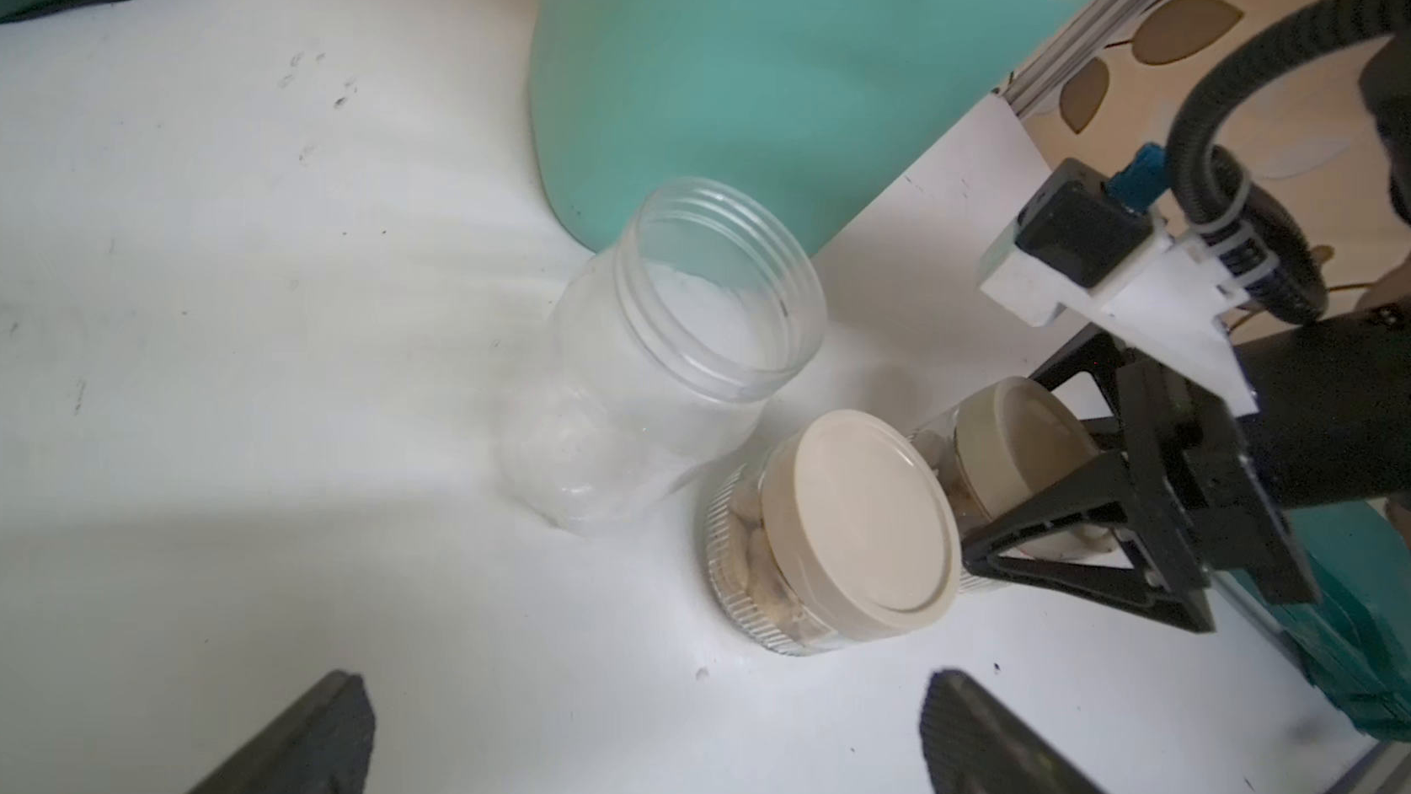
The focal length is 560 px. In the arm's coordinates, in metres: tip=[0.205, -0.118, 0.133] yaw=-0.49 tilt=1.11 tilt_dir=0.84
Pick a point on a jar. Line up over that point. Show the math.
Jar: at (658, 396)
Spot straight below the gripper: (484, 739)
Gap right in the picture: about 0.015 m
Gap up in the picture: about 0.072 m
Picture right, in the arm's axes = (cos(yaw), sin(yaw)) = (cos(-0.49), sin(-0.49)) = (0.882, -0.471)
Picture up, in the arm's axes = (-sin(yaw), cos(yaw)) = (0.471, 0.882)
Move = gap right * picture right + gap up * picture up = 0.015 * (0.882, -0.471) + 0.072 * (0.471, 0.882) = (0.047, 0.056) m
Goal = tip + move = (0.205, -0.118) + (0.047, 0.056) = (0.252, -0.062) m
Distance to move = sqrt(0.047^2 + 0.056^2) = 0.073 m
Lined up before the move (within 0.02 m)? 0.073 >= 0.02, so no
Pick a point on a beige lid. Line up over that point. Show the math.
Beige lid: at (860, 523)
Spot straight below the gripper: (484, 739)
Gap right in the picture: about 0.112 m
Gap up in the picture: about 0.063 m
Picture right, in the arm's axes = (cos(yaw), sin(yaw)) = (cos(-0.49), sin(-0.49)) = (0.882, -0.471)
Picture up, in the arm's axes = (-sin(yaw), cos(yaw)) = (0.471, 0.882)
Move = gap right * picture right + gap up * picture up = 0.112 * (0.882, -0.471) + 0.063 * (0.471, 0.882) = (0.128, 0.003) m
Goal = tip + move = (0.205, -0.118) + (0.128, 0.003) = (0.333, -0.115) m
Distance to move = sqrt(0.128^2 + 0.003^2) = 0.128 m
Lined up before the move (within 0.02 m)? 0.128 >= 0.02, so no
